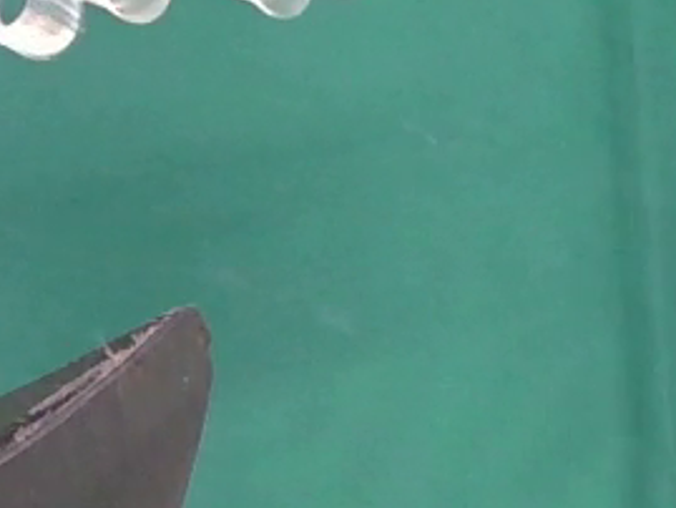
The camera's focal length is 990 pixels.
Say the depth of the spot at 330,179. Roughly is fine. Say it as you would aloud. Thirty-six centimetres.
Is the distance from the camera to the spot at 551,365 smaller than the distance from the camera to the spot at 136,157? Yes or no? No.
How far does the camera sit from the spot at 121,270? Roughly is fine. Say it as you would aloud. Thirty-three centimetres.
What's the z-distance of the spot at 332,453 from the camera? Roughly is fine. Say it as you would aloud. Thirty-eight centimetres.
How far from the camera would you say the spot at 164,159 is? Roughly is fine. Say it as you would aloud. Thirty-three centimetres.
